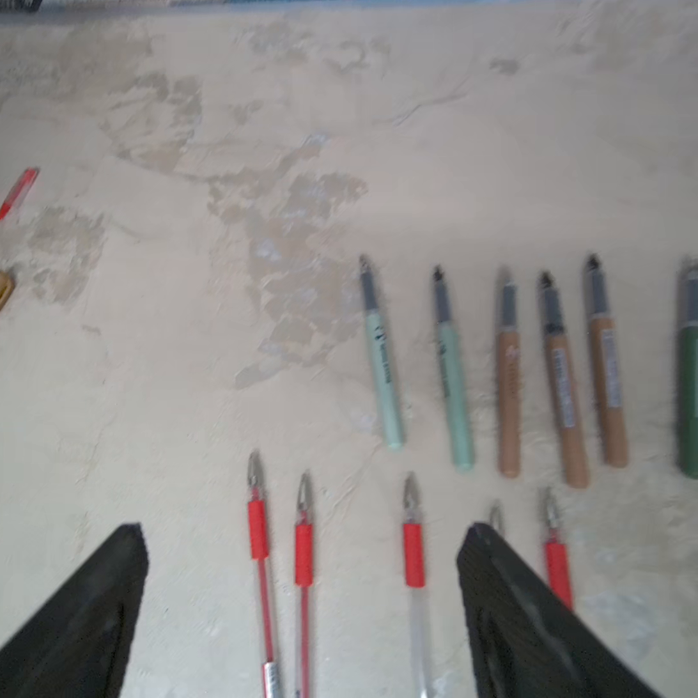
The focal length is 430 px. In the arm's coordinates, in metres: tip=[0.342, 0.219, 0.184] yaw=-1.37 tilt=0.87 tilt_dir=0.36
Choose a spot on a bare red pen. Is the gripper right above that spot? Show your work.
Bare red pen: pixel (256, 510)
Spot straight below the gripper: (354, 519)
Offset right in the picture ≈ -0.057 m
Offset up in the picture ≈ 0.005 m
Picture right, in the arm's axes = (cos(yaw), sin(yaw)) = (cos(-1.37), sin(-1.37)) = (0.199, -0.980)
Picture up, in the arm's axes = (-sin(yaw), cos(yaw)) = (0.980, 0.199)
Move = offset right × picture right + offset up × picture up = -0.057 × (0.199, -0.980) + 0.005 × (0.980, 0.199) = (-0.006, 0.057) m
Goal = tip + move = (0.342, 0.219) + (-0.006, 0.057) = (0.336, 0.276) m
Length of the move = √((-0.006)² + 0.057²) = 0.057 m
Lined up (within 0.02 m)? 0.057 ≥ 0.02, so no
